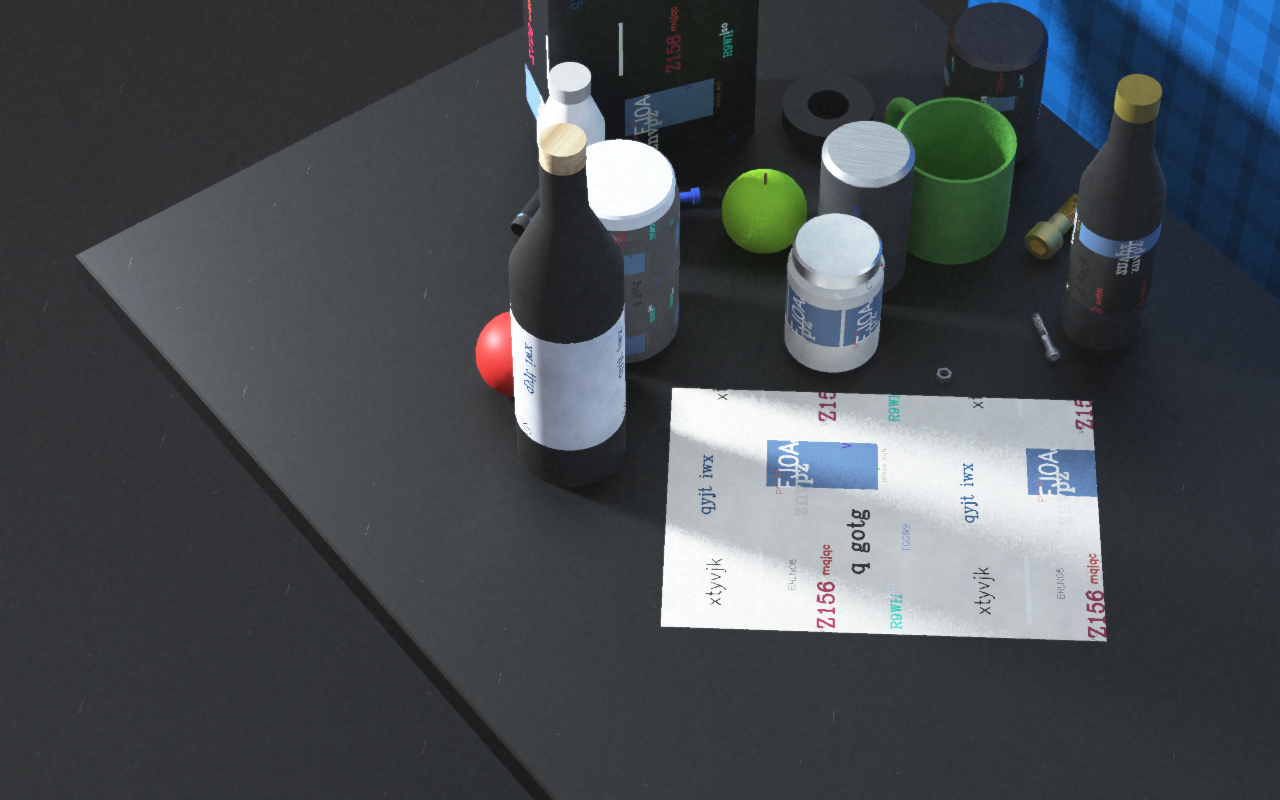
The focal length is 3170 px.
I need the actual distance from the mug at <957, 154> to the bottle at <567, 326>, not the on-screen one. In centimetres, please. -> They're about 43 cm apart.
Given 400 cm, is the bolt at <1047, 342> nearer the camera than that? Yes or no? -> Yes
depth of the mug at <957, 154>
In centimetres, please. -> 236 cm, roughly.
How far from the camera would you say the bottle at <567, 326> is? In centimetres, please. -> About 207 cm from the camera.
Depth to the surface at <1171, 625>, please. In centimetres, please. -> That's 212 cm.
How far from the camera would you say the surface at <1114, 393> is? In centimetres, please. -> Around 225 cm.
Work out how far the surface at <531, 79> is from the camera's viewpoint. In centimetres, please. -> It's roughly 236 cm from the lens.
